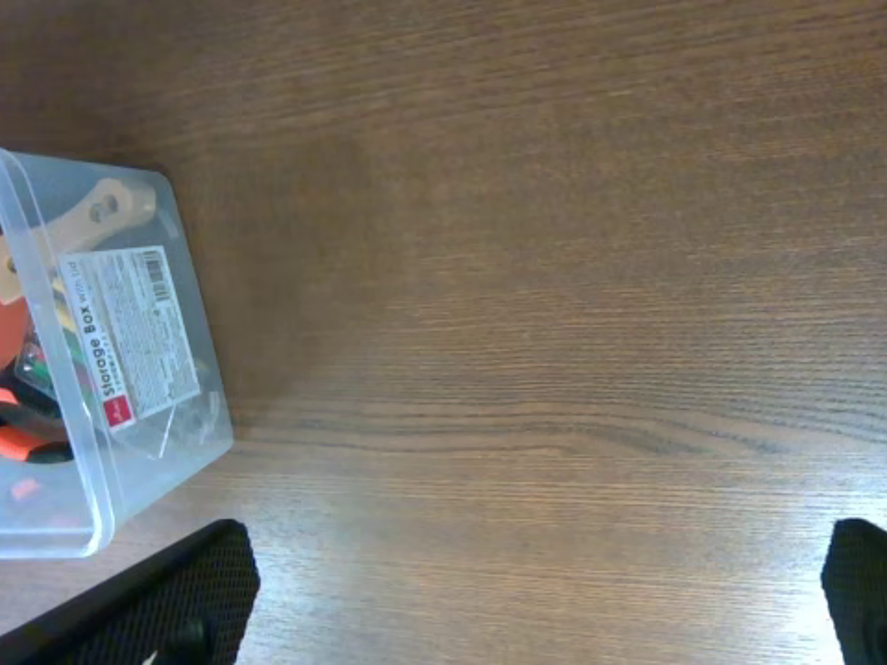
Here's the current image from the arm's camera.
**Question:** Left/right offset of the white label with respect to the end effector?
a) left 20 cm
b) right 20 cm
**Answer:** a)

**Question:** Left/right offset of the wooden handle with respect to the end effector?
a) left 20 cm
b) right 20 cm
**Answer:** a)

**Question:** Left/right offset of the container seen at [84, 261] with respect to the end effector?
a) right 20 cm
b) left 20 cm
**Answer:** b)

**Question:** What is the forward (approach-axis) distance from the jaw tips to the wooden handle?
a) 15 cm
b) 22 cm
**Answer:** b)

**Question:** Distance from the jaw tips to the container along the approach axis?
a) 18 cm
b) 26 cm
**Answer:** a)

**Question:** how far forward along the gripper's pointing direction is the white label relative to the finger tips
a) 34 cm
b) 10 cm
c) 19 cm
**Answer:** c)

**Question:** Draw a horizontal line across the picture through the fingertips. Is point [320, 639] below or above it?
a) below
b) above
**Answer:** a)

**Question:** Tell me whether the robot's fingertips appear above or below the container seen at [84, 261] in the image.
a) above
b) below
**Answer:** b)

